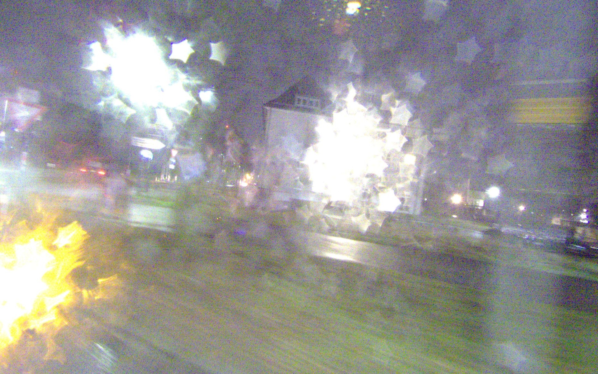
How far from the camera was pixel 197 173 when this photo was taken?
19.4 feet

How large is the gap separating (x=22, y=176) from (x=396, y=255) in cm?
1358

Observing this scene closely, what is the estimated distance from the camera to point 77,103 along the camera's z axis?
26.7 feet

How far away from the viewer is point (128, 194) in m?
8.08

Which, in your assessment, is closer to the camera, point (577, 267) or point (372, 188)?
point (577, 267)

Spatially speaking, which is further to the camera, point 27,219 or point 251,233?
point 251,233

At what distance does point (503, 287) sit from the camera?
6367 mm

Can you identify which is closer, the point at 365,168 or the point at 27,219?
the point at 27,219

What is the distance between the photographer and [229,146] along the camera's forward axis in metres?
16.1

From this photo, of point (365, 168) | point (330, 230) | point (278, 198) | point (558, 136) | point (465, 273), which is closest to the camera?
point (558, 136)

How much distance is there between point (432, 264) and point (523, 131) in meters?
5.69

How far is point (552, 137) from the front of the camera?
2535mm

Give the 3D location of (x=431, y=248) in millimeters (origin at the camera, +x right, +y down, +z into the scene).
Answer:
(4450, 1726, 10439)

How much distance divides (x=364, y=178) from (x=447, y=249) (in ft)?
110

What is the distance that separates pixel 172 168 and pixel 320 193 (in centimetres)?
2074

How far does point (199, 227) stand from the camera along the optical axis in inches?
369

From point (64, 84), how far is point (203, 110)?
4.88 meters

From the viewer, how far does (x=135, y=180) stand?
7.99 metres

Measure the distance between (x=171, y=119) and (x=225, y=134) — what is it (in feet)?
11.3

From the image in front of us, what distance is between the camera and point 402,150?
44013 millimetres

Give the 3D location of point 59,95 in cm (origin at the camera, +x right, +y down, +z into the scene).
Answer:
(-621, -248, 793)

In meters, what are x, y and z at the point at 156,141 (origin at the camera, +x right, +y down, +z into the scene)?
(-8.15, -2.93, 17.45)

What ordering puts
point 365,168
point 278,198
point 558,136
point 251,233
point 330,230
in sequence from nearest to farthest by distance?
point 558,136 → point 251,233 → point 330,230 → point 278,198 → point 365,168
